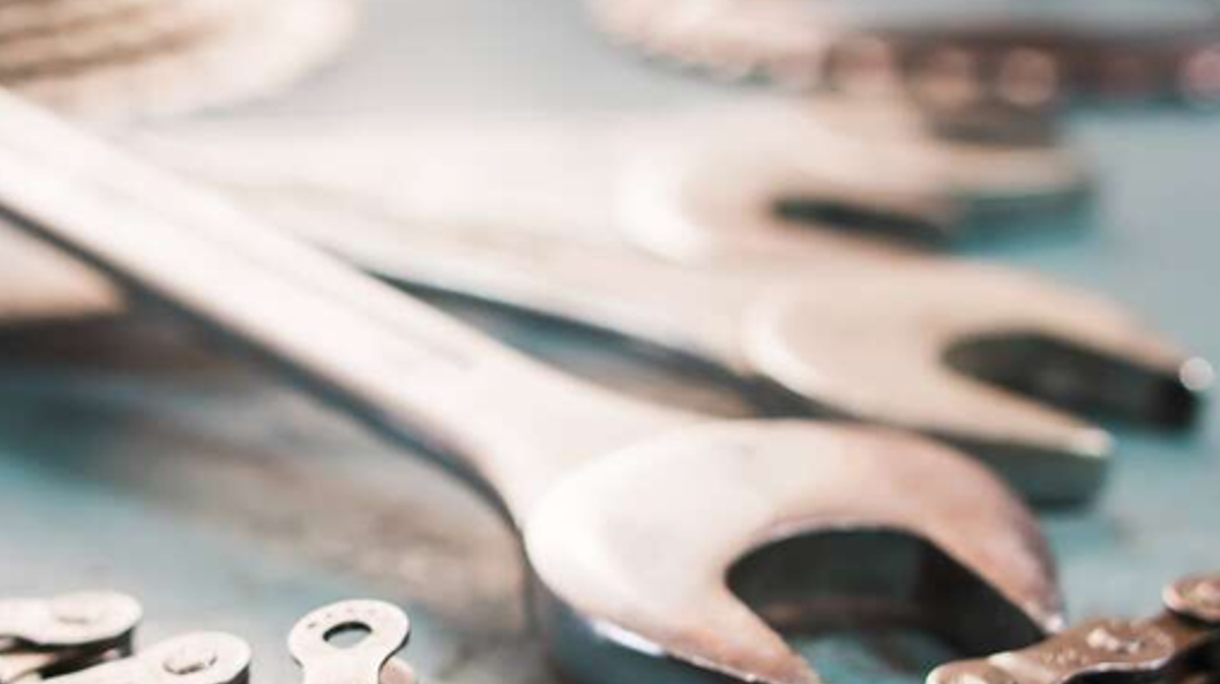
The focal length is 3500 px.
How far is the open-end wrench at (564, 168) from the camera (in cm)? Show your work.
Opposite edges: (187, 168), (1089, 168)
Physical span across the line of sight: about 9.7 cm
Apparent span = 1089 - 187 = 902 px
Distance from the camera = focal length * physical span / apparent span = 3500 * 9.7 / 902 = 37.6 cm
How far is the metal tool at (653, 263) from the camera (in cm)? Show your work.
Opposite edges: (182, 134), (1110, 450)
Physical span across the line of sight: about 8.6 cm
Apparent span = sqrt((1110 - 182)^2 + (450 - 134)^2) = 980 px
Distance from the camera = focal length * physical span / apparent span = 3500 * 8.6 / 980 = 30.7 cm
